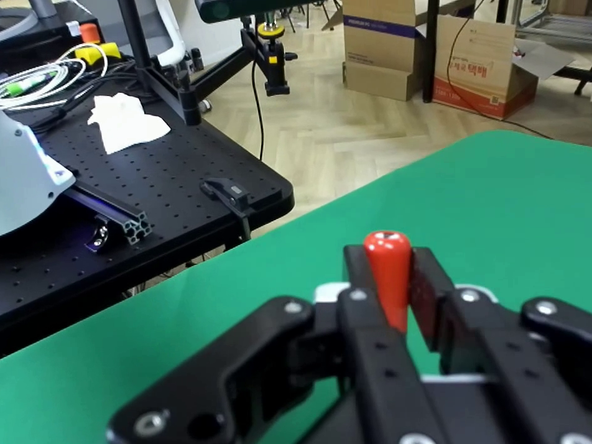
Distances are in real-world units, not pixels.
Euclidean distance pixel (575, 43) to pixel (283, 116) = 7.2 ft
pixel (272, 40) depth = 2.0 ft
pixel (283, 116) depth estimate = 8.8 ft
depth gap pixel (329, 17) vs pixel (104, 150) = 10.8 ft
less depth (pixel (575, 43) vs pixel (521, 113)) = pixel (521, 113)
